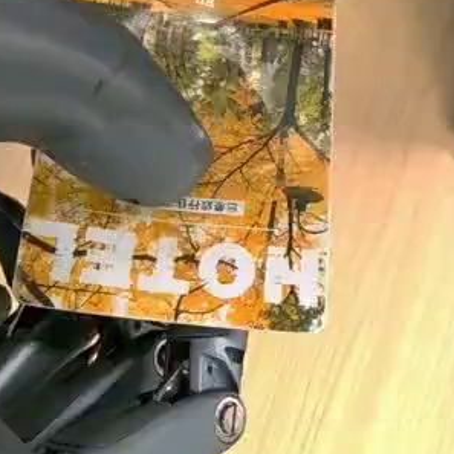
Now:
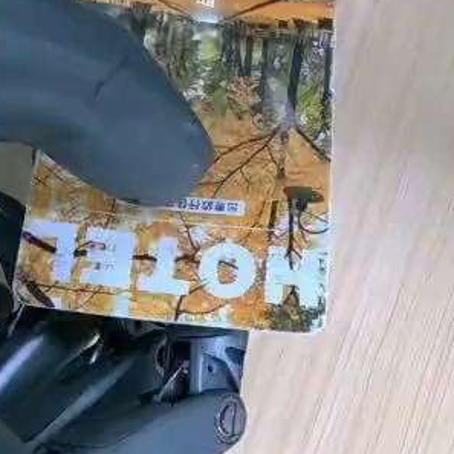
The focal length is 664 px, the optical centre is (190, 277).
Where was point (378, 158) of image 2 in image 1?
hidden
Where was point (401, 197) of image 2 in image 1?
hidden
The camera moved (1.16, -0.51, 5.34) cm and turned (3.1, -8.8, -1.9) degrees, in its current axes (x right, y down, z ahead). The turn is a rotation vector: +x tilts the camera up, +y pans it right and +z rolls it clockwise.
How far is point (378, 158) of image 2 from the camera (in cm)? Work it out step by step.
Same point in image 1: hidden, so can't triangulate
Depth by eye: about 19.8 cm
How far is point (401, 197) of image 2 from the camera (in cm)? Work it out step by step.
Same point in image 1: hidden, so can't triangulate
Depth by eye: about 20.4 cm
